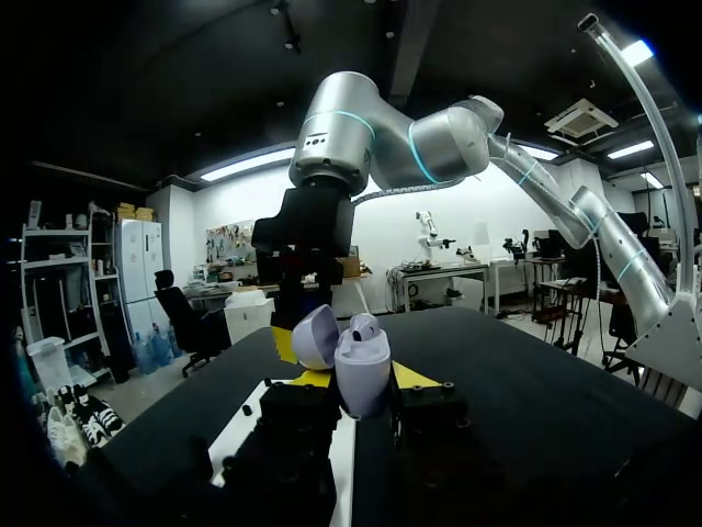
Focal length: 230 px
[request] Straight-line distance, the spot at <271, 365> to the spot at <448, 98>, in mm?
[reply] 3590 millimeters
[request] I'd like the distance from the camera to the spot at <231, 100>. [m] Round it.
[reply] 2.02 meters
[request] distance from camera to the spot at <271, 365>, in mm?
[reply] 410 millimeters
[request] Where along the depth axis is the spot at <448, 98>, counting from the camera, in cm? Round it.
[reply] 239 centimeters
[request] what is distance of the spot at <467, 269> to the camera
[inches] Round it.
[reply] 89 inches
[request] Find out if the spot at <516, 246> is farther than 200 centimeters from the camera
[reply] Yep
